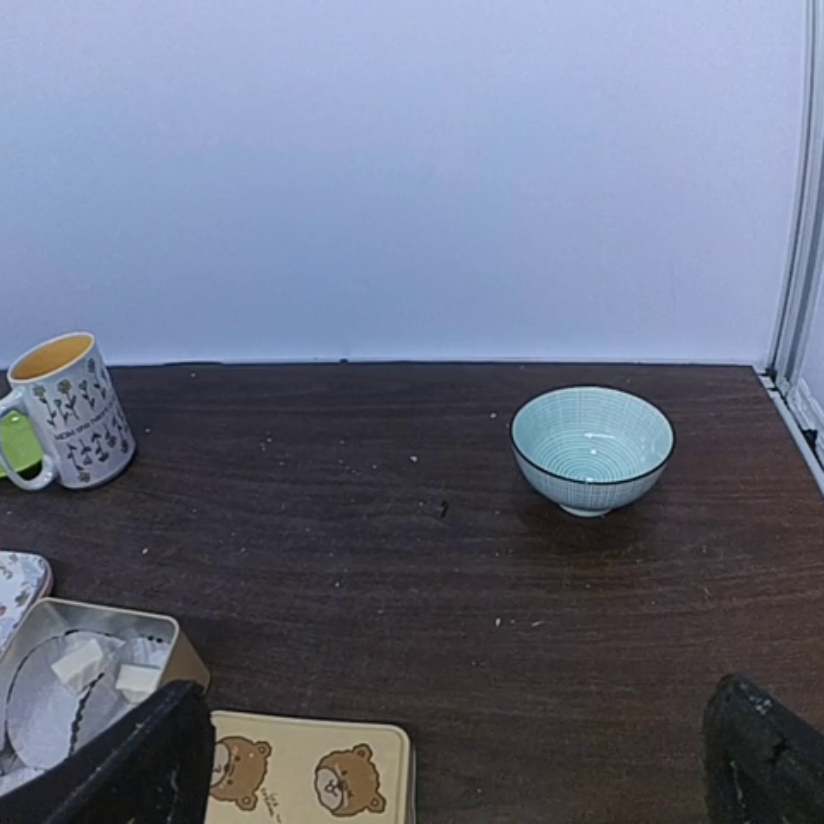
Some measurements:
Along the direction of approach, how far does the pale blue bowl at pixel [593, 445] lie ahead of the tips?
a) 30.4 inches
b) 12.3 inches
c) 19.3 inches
b) 12.3 inches
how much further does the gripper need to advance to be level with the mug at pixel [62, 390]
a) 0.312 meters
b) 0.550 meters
a) 0.312 meters
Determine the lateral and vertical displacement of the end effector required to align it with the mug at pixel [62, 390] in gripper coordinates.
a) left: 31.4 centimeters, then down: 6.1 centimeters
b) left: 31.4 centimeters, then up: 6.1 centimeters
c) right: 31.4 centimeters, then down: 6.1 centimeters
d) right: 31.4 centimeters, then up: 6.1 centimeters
a) left: 31.4 centimeters, then down: 6.1 centimeters
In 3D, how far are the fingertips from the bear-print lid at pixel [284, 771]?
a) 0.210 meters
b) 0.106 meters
a) 0.210 meters
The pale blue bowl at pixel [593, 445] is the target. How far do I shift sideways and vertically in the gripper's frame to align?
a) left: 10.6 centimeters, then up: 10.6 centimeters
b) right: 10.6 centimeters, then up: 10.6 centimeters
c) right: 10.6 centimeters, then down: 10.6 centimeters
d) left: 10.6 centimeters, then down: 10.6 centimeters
c) right: 10.6 centimeters, then down: 10.6 centimeters
